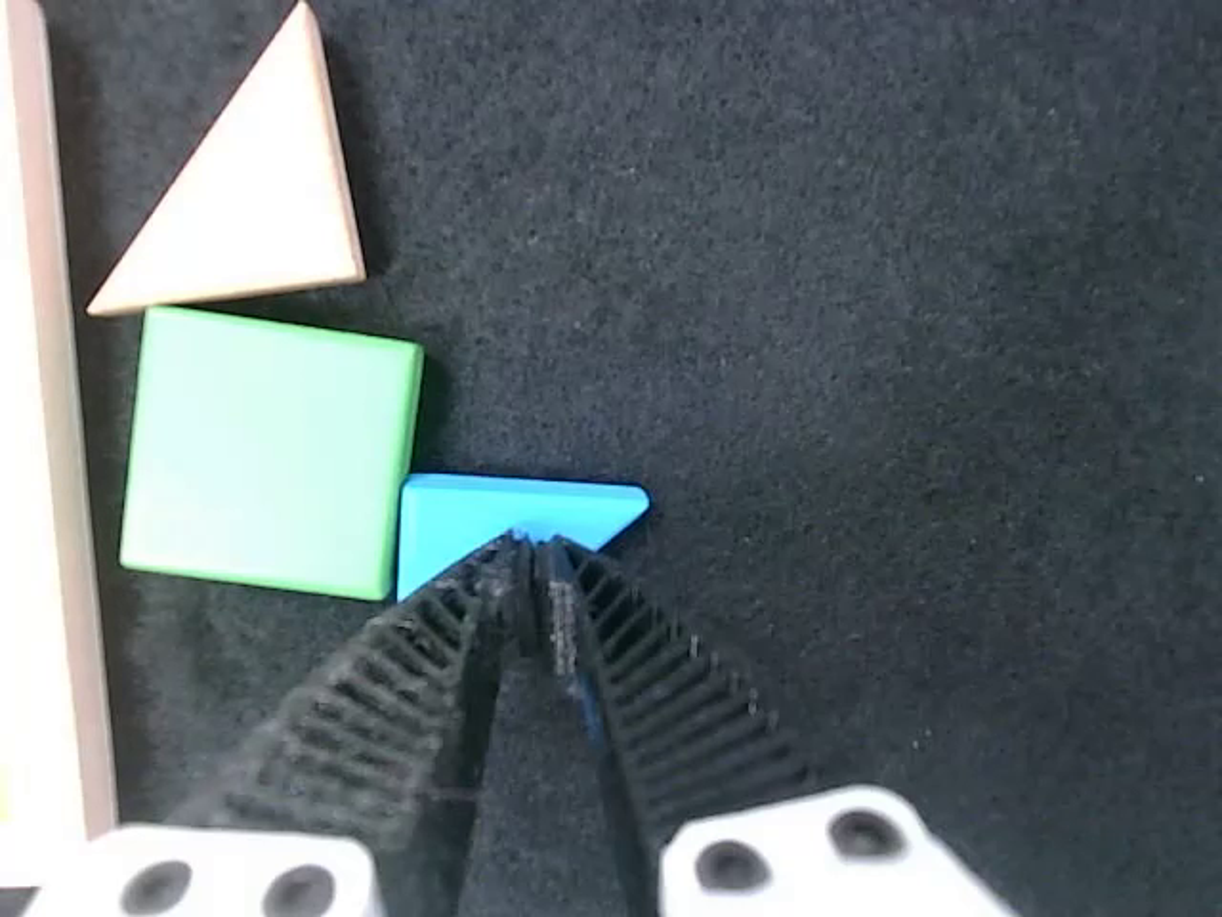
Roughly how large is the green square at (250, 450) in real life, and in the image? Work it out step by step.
Real size ≈ 3.7 cm
Opposite edges: (132, 435), (406, 471)
Size in the image = √((406 - 132)² + (471 - 435)²) = 276 px
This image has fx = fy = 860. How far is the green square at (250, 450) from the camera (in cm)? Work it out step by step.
Distance from the camera = focal length · real size / size in the image = 860 · 3.7 / 276 = 11.5 cm
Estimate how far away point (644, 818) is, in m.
0.08
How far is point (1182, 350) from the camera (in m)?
0.13
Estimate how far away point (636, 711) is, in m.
0.09
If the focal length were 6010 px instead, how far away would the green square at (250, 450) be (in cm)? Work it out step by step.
Distance from the camera = focal length · real size / size in the image = 6010 · 3.7 / 276 = 80.6 cm
